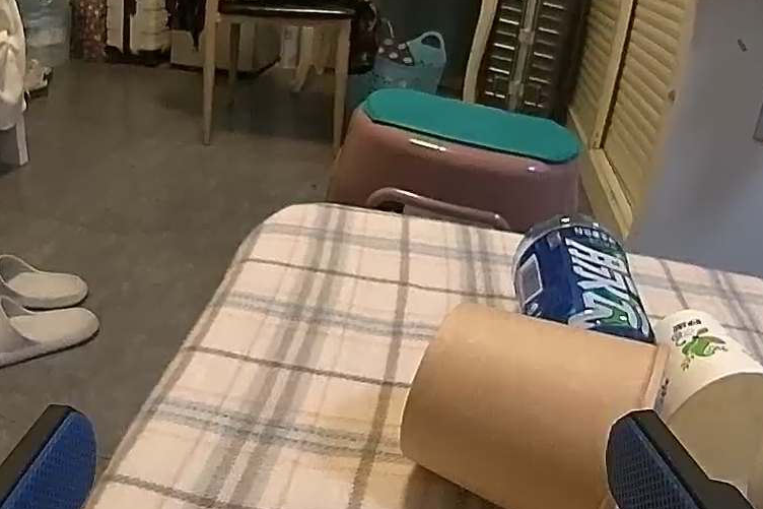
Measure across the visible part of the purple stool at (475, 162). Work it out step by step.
Actual span: about 32.1 cm
Edges: (344, 142), (579, 178)
Span in pixels = sqrt((579 - 344)^2 + (178 - 142)^2) = 238 px
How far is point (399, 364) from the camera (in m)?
0.324
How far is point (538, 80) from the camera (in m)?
2.296
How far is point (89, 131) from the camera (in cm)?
192.0
